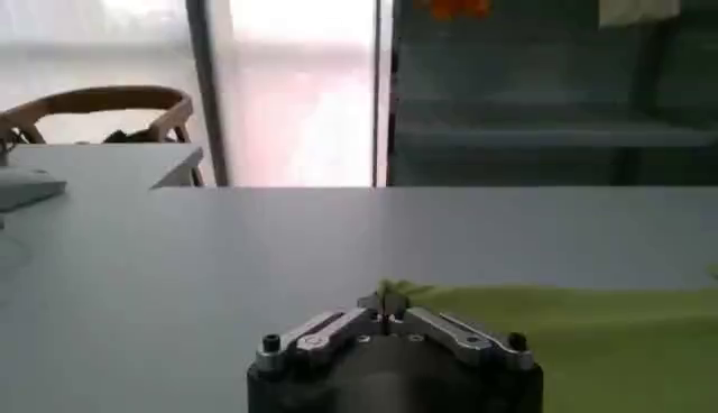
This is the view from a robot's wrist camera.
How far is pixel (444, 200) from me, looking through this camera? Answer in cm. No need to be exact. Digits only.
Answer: 46
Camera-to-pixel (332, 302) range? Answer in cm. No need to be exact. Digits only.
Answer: 29
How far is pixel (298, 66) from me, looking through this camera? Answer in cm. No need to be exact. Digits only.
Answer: 147
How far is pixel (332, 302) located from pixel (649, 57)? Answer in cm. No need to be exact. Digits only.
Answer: 150
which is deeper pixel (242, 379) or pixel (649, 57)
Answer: pixel (649, 57)
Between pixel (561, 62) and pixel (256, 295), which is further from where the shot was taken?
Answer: pixel (561, 62)
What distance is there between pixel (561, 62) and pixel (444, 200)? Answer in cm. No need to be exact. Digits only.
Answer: 112
